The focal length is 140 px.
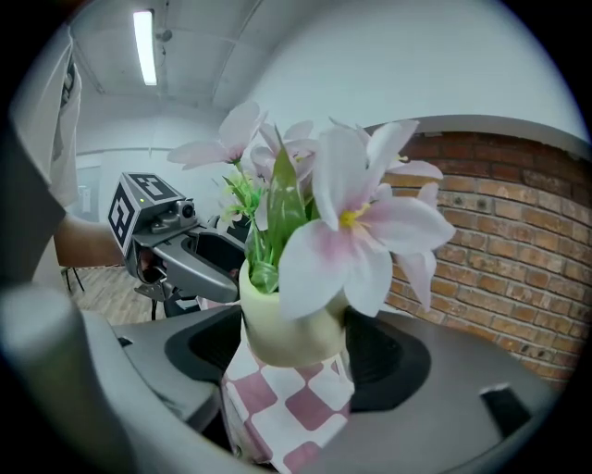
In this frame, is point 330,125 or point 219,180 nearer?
point 330,125

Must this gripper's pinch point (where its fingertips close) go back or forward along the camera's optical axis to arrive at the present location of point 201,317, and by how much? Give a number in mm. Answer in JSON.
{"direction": "back", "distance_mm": 49}

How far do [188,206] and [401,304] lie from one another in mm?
680

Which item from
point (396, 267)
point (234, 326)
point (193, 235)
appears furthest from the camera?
point (396, 267)

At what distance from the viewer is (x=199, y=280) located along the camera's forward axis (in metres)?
0.094

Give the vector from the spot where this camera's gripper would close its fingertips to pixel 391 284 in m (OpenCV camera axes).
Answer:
(0.383, 0.137, 0.357)

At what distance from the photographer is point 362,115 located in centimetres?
37.2

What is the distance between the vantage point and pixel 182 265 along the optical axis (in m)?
0.094

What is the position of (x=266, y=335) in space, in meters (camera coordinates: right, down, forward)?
(-0.017, 0.061, 0.074)

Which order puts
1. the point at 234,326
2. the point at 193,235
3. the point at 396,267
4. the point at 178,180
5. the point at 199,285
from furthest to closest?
the point at 178,180, the point at 396,267, the point at 193,235, the point at 199,285, the point at 234,326

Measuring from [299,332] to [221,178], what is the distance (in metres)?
2.991

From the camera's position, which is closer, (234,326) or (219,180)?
(234,326)

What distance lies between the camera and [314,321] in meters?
0.069

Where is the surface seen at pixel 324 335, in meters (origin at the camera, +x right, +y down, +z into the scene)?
(0.017, 0.060, 0.072)

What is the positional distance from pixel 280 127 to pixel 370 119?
2.074 ft

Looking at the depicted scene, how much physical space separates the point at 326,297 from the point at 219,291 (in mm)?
83

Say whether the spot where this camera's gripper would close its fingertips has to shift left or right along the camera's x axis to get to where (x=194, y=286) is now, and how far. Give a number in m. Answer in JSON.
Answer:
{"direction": "left", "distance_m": 0.075}

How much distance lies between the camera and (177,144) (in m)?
1.804

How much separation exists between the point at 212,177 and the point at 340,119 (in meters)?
2.651

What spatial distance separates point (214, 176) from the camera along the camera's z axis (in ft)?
7.655

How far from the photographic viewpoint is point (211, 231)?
0.579 ft

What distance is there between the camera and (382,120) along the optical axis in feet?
1.065

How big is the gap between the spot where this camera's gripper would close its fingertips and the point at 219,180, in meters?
2.933

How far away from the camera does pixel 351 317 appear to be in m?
0.070

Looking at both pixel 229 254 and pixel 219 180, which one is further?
pixel 219 180

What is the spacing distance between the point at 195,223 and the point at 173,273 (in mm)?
104

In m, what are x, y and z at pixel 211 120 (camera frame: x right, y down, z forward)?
(-1.648, -2.267, 2.032)
